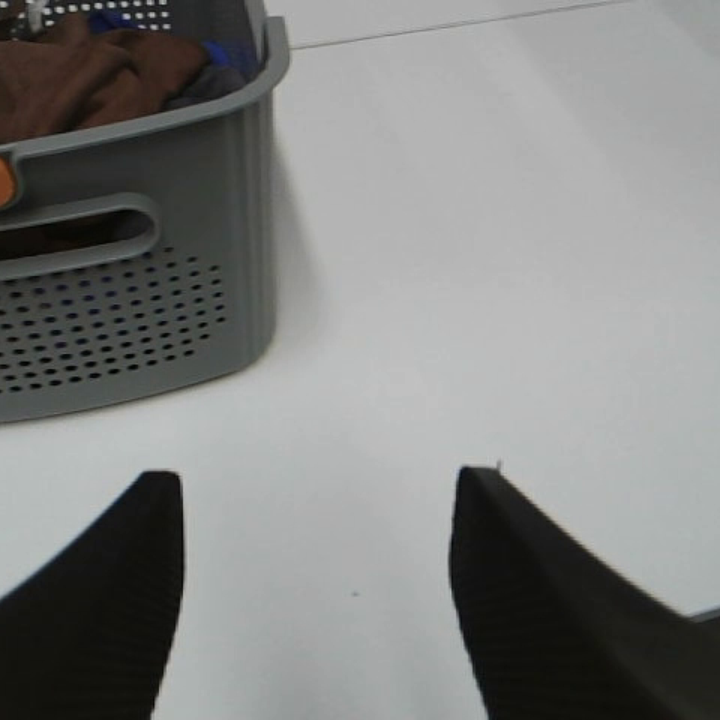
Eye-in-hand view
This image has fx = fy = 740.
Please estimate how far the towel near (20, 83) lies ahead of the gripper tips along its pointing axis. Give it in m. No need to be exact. 0.34 metres
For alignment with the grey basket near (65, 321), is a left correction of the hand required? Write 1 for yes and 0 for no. 1
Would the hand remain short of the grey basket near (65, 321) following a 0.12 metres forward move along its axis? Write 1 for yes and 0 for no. 1
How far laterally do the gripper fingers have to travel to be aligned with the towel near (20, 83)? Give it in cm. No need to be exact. left by 16 centimetres
